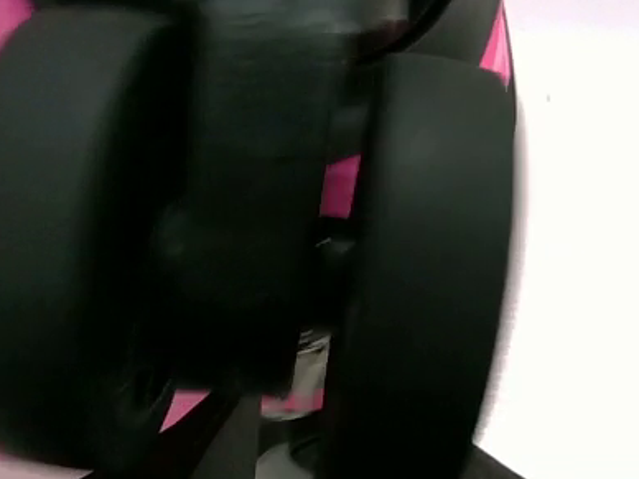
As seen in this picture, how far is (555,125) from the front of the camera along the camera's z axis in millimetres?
378

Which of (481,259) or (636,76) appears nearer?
(481,259)

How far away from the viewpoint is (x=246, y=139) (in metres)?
0.071

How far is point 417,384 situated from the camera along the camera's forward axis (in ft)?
0.197

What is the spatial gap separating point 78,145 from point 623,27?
47.1 cm

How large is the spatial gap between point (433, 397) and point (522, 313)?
24.5cm

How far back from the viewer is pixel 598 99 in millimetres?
393

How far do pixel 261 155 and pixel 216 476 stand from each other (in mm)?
53

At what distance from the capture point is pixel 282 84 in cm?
7.1

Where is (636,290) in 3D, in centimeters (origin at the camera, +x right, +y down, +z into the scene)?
(14.5, 2.3, 29.1)

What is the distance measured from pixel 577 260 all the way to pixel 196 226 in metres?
0.271

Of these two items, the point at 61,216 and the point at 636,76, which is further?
the point at 636,76

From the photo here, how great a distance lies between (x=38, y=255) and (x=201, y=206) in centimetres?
1.9

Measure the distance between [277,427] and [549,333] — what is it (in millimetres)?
127

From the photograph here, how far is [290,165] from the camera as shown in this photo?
0.071 m

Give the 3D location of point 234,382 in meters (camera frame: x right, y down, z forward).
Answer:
(-0.011, 0.018, 0.080)

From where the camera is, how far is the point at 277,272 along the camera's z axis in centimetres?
7.3

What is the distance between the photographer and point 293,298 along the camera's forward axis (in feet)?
0.242

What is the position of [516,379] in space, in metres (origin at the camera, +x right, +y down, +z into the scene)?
(0.083, 0.059, 0.267)

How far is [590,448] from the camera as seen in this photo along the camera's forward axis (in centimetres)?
24.3
